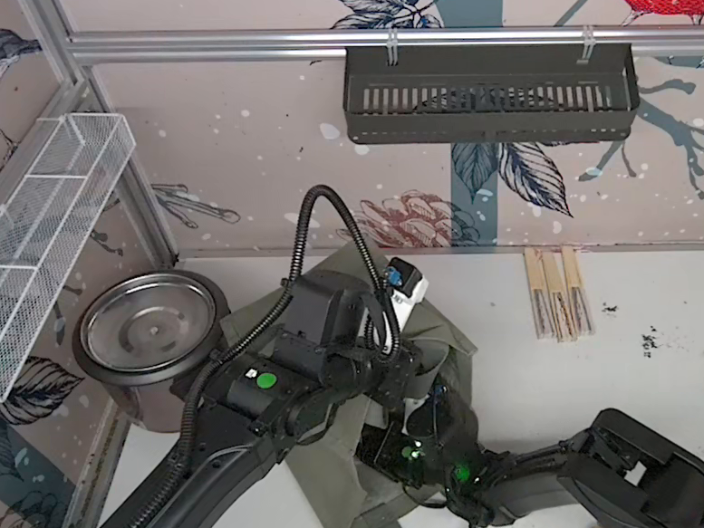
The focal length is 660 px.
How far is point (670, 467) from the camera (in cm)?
60.3
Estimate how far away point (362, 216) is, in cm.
123.1
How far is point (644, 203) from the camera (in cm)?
120.9
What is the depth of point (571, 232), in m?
1.253
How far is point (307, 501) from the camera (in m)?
0.913
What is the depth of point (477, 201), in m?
1.205
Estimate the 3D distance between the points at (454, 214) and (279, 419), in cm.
77.1
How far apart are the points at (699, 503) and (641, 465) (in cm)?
6.6
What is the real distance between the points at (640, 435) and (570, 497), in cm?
9.0
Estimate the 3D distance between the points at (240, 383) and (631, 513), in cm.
34.7
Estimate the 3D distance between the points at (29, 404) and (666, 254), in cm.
107.6
